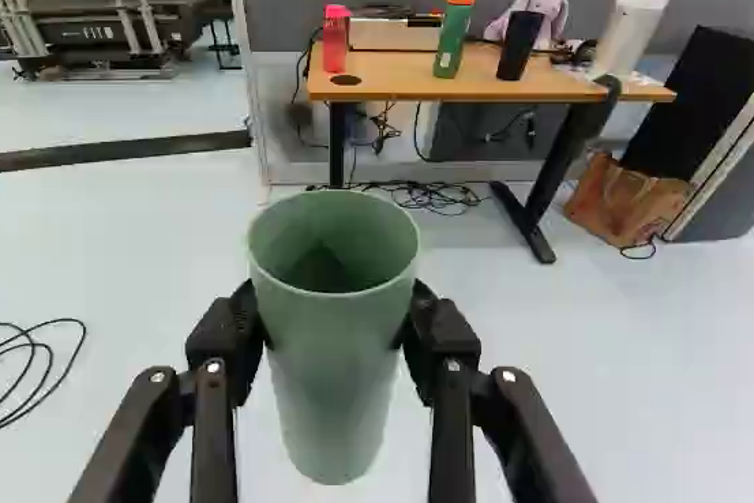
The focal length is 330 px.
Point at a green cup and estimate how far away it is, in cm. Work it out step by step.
Location: (333, 252)
Edges: (333, 190), (333, 483)
Size in the image = 483 − 190 = 293 px
Physical size ≈ 16.9 cm
Distance = focal length × physical size ÷ size in the image = 330 × 16.9 ÷ 293 = 19.0 cm
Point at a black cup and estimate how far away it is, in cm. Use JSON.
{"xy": [524, 22], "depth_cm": 82.7}
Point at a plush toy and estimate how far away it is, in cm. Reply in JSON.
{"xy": [546, 0], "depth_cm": 103.7}
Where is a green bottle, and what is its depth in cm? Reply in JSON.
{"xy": [461, 2], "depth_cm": 81.9}
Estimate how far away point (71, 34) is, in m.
2.755
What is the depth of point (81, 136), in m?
2.122
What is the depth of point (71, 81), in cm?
302.9
